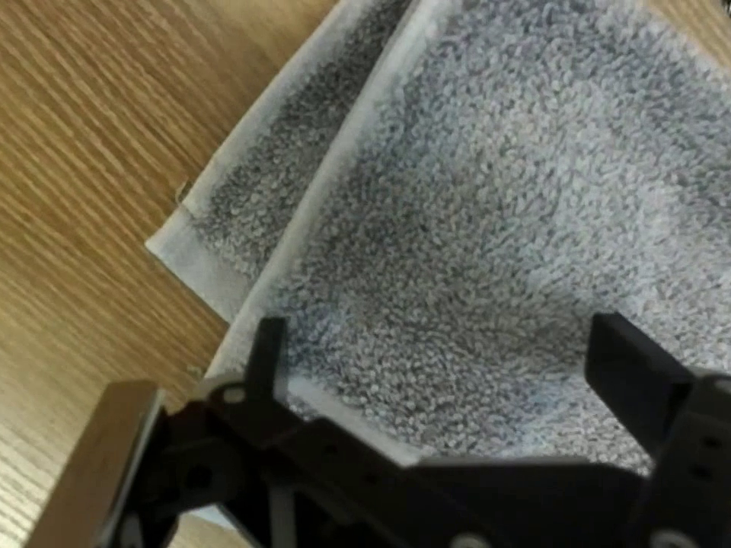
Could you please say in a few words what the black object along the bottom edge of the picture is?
A robot gripper
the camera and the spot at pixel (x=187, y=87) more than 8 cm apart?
yes
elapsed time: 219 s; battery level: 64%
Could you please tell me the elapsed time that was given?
219 s
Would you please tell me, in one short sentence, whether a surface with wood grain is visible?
Yes, a surface with wood grain is visible.
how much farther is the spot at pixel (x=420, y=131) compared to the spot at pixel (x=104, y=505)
8.1 cm
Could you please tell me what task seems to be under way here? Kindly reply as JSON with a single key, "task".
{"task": "folding or picking up a towel"}
